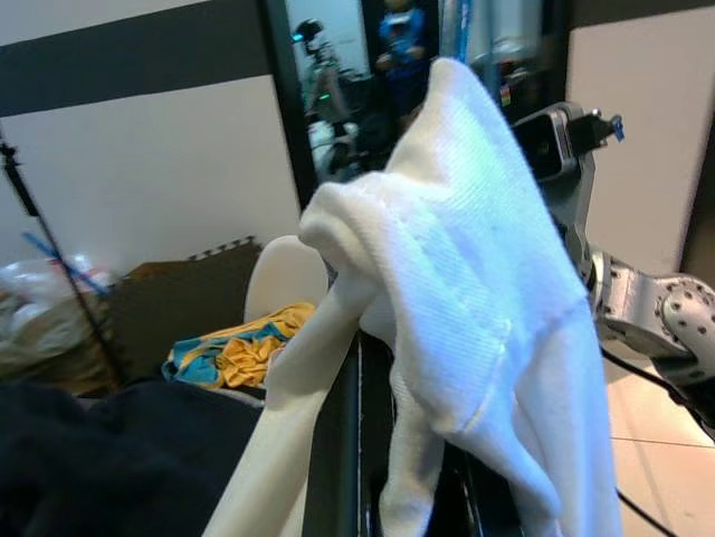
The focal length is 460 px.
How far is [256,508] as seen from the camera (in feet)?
0.360

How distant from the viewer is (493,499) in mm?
63

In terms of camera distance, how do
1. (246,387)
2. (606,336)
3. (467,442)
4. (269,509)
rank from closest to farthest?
(467,442) → (269,509) → (606,336) → (246,387)

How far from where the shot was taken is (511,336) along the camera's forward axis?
6.7 centimetres

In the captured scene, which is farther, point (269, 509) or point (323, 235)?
point (269, 509)

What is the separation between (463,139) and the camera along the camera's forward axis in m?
0.075

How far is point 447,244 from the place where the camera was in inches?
2.58

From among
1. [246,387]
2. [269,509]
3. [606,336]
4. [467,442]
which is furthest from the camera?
[246,387]

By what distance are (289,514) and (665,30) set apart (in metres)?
1.057

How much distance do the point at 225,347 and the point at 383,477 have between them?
0.871 meters

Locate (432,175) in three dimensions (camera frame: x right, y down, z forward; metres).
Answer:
(0.011, -0.014, 0.071)

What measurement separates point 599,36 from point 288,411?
100.8cm

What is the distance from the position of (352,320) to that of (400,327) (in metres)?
0.029

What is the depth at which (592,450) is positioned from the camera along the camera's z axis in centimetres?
8.0

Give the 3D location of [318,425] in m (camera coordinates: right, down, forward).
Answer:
(-0.007, 0.025, 0.073)

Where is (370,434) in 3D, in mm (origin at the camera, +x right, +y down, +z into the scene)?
(1, 24, 65)

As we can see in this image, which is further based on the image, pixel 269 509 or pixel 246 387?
pixel 246 387

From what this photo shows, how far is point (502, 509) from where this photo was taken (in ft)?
0.206

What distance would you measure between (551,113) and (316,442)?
8.94 inches

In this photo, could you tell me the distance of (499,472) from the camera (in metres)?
0.064

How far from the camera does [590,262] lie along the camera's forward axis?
29.1cm

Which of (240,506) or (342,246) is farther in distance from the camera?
(240,506)
